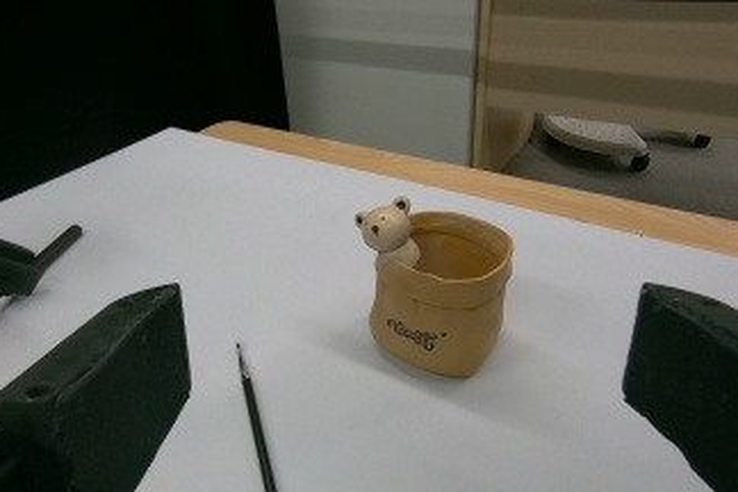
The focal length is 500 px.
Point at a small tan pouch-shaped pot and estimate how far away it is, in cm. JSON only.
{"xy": [438, 306], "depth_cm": 26.9}
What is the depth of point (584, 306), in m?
0.34
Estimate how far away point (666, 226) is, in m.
0.45
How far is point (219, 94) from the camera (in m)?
1.55
